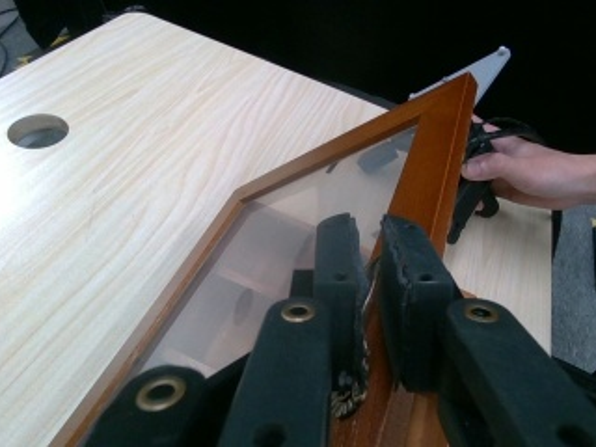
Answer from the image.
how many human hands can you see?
there's one human hand in view.
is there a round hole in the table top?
yes, there's a round hole in the table top.
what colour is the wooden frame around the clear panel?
the wooden frame is a reddish brown.
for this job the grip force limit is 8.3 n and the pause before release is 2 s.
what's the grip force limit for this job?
the grip force limit is 8.3 n.
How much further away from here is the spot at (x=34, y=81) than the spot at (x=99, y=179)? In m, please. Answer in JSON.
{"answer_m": 0.068}
